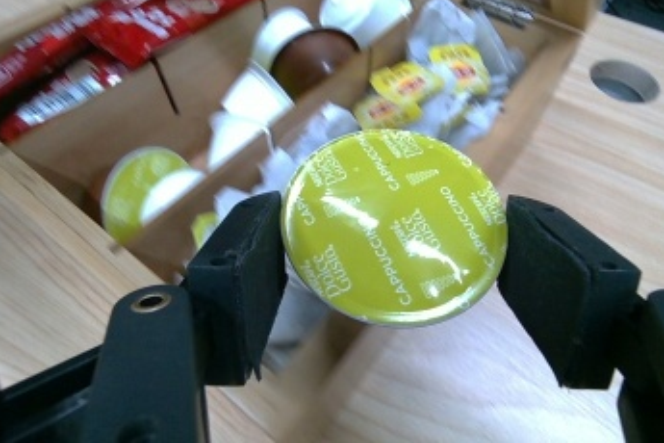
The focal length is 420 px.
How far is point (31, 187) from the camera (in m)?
0.147
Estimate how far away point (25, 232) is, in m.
0.220
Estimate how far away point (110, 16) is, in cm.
19.9
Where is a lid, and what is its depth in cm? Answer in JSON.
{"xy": [395, 226], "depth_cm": 8.3}
